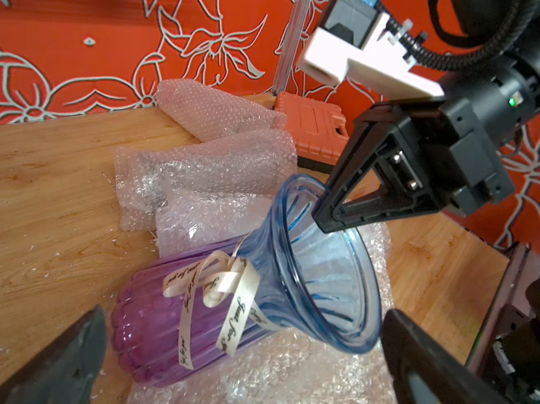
How far does the arm still need to advance before the fingertips are even with the vase? [mm] A rough figure will do. Leave out the unit. Answer: 31
In which direction and by how much should the end effector translate sideways to align with the vase? [mm] A rough figure will do. Answer: right 33
lateral offset of the printed ribbon from the gripper fingers? [mm] A rough figure will do. Answer: left 11
How far must the end effector move forward until its tips are level with the printed ribbon? [mm] A rough figure will do. Leave out the unit. Answer: 49
